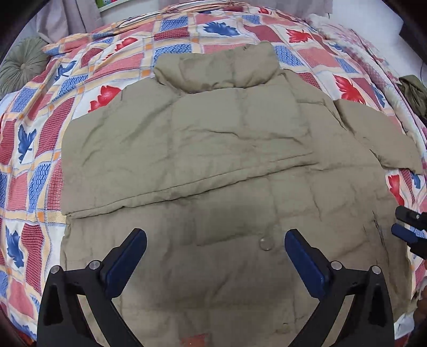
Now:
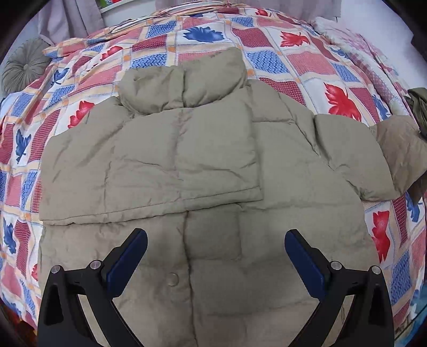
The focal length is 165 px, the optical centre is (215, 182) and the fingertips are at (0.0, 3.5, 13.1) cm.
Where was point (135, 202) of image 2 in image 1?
[214, 170]
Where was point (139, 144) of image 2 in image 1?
[203, 116]
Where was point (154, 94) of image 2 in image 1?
[205, 73]
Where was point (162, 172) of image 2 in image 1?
[238, 140]
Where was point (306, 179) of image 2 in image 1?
[343, 147]
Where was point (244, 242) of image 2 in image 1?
[317, 197]
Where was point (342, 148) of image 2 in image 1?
[360, 125]
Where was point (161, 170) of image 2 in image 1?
[237, 138]
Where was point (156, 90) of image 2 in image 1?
[206, 71]
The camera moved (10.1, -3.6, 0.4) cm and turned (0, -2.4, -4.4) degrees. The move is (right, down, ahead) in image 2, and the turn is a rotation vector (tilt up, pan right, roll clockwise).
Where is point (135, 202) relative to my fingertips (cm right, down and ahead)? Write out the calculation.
Match in image 1: (214, 170)
Lens distortion: too large to triangulate
Depth ≈ 17.6 cm
Right of the camera ≈ -9.3 cm
Down from the camera ≈ 2.3 cm
From the fingertips = (right, down, depth) − fingertips = (-9.3, 2.3, 17.6) − (0.0, 3.5, 13.1) = (-9.3, -1.2, 4.5) cm
Is that point where the fingertips would close? no
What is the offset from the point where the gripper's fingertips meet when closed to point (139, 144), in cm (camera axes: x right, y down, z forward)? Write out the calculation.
Match in image 1: (203, 116)
Lens distortion: too large to triangulate
Depth ≈ 20.0 cm
Right of the camera ≈ -10.1 cm
Down from the camera ≈ -5.2 cm
From the fingertips = (right, down, depth) − fingertips = (-10.1, -5.2, 20.0) − (0.0, 3.5, 13.1) = (-10.1, -8.7, 6.9) cm
Is that point where the fingertips would close? no
